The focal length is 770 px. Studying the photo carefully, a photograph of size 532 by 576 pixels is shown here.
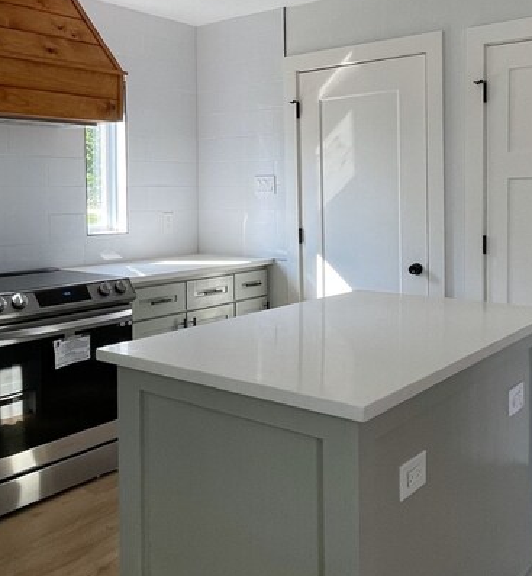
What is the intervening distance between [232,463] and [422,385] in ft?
1.52

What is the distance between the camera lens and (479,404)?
2039 mm

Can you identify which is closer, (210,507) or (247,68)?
(210,507)

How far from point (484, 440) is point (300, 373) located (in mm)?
707

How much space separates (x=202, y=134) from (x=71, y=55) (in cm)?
147

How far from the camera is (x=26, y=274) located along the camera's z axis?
3823 mm

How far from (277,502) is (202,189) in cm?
357

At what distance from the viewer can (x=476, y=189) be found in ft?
12.2

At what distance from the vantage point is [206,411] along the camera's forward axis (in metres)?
1.76

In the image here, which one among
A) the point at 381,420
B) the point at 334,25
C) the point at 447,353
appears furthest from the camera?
the point at 334,25

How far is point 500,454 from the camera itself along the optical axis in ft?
7.17

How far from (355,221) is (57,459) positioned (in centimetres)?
198

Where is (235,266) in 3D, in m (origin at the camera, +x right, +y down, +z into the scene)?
(-0.17, -0.12, 4.36)

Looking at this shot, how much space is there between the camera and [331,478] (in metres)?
1.52

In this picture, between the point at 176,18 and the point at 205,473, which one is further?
the point at 176,18

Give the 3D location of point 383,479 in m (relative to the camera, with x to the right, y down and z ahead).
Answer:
(0.25, 0.40, 1.58)

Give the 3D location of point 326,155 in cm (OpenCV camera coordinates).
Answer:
(34, -73, 432)

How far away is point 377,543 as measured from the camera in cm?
156

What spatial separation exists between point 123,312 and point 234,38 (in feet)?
6.51

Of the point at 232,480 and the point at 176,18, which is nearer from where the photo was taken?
the point at 232,480

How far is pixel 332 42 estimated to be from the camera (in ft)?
13.9

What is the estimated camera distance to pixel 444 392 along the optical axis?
1817mm

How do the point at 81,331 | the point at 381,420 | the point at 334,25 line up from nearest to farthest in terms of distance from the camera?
the point at 381,420
the point at 81,331
the point at 334,25
